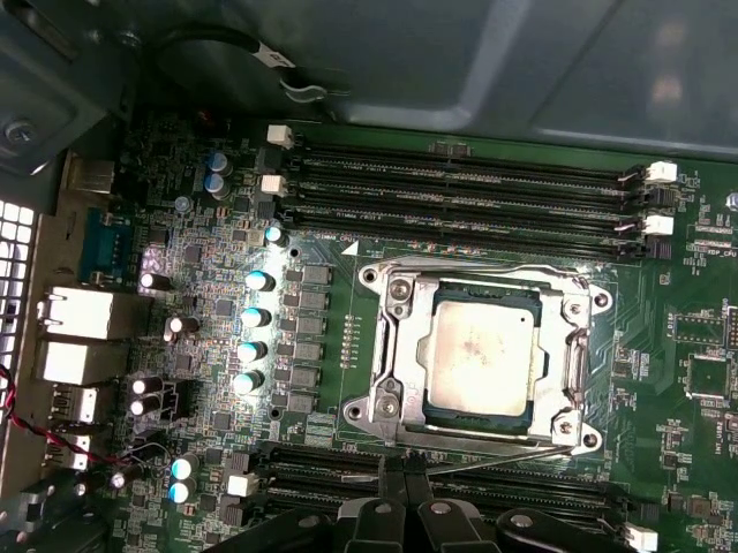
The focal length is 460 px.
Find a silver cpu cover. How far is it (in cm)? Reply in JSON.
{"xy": [480, 342], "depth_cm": 17.7}
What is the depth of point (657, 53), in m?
0.13
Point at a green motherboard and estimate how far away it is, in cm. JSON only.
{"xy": [662, 365], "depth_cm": 18.2}
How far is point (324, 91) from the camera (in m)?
0.17
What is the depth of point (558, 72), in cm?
14.1
